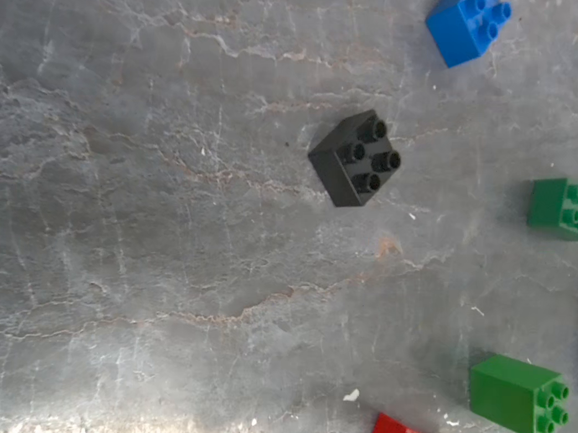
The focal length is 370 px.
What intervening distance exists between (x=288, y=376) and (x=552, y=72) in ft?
0.929

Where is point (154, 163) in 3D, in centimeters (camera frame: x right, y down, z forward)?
(-5.7, -2.1, 15.0)

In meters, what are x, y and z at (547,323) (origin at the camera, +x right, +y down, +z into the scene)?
(0.198, 0.082, 0.334)

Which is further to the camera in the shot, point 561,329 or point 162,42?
point 561,329

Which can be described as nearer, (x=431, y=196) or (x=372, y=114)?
(x=372, y=114)

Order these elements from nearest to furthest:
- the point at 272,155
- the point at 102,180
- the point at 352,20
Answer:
the point at 102,180 → the point at 272,155 → the point at 352,20

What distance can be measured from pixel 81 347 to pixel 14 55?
0.342 feet

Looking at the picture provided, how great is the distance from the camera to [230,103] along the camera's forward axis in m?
0.170

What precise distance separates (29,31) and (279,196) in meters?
0.120

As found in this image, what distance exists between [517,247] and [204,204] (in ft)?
0.803

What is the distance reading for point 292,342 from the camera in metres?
0.192

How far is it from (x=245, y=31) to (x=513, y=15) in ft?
0.668

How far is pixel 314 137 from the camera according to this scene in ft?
0.649

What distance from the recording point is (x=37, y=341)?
0.401 ft

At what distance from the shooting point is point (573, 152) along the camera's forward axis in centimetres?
34.3

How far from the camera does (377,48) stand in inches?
8.72

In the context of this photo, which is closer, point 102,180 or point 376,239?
point 102,180

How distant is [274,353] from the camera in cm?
18.5

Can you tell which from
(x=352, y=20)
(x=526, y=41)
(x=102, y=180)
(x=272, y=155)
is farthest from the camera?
(x=526, y=41)

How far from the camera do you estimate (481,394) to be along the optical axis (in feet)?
0.898

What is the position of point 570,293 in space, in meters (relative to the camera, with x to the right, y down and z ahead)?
(0.223, 0.062, 0.351)

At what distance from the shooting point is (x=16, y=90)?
0.395 feet

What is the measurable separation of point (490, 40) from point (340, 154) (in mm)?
113
